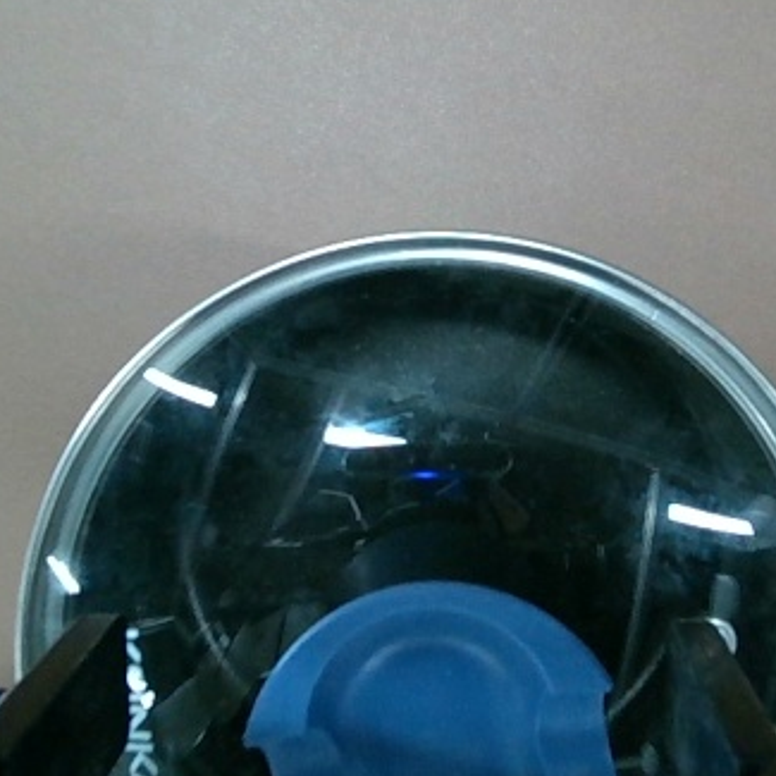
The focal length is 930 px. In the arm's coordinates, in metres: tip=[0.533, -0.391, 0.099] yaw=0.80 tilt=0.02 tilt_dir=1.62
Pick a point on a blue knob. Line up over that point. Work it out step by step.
Blue knob: pixel (433, 722)
Spot straight below the gripper: (400, 639)
Gap right in the picture ≈ 0.006 m
Gap up in the picture ≈ -0.002 m
Picture right, in the arm's axes = (cos(yaw), sin(yaw)) = (cos(0.80), sin(0.80)) = (0.697, 0.717)
Picture up, in the arm's axes = (-sin(yaw), cos(yaw)) = (-0.717, 0.697)
Move = gap right * picture right + gap up * picture up = 0.006 * (0.697, 0.717) + (-0.002) * (-0.717, 0.697) = (0.006, 0.003) m
New position = tip + move = (0.533, -0.391) + (0.006, 0.003) = (0.539, -0.388) m
Distance to move = sqrt(0.006^2 + 0.003^2) = 0.007 m
Lined up before the move (within 0.02 m)? 0.007 < 0.02, so yes
